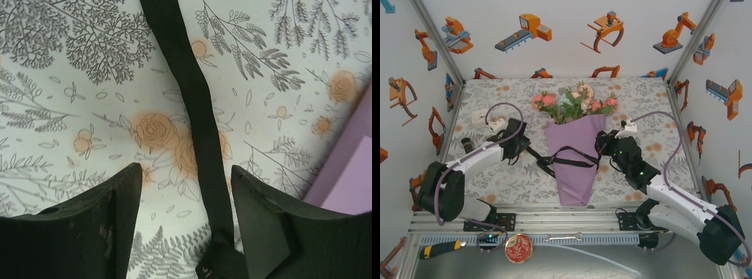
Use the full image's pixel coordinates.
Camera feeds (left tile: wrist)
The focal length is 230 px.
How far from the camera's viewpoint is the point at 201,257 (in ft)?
0.701

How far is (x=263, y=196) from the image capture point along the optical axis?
0.292 feet

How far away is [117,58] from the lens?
5.94 inches

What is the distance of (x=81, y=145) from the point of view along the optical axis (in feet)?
0.525

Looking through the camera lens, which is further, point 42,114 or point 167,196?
point 167,196

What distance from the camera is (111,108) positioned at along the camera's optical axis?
158 mm

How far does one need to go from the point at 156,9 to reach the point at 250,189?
4.99 inches

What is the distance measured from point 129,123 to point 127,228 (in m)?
0.077

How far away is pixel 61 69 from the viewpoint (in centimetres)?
14.4

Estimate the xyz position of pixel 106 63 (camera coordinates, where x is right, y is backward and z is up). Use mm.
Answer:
(-51, -150, 51)

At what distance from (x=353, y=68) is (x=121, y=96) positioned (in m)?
0.202

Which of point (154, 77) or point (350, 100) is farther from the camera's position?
point (350, 100)

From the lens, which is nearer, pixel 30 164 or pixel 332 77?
pixel 30 164

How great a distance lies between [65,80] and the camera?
14.7 cm

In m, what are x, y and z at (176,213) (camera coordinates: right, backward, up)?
(-0.007, -0.194, -0.063)

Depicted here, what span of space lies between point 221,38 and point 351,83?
0.441 feet

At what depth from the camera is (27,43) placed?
0.447ft

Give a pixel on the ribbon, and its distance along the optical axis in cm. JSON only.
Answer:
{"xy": [197, 116], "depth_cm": 17.4}
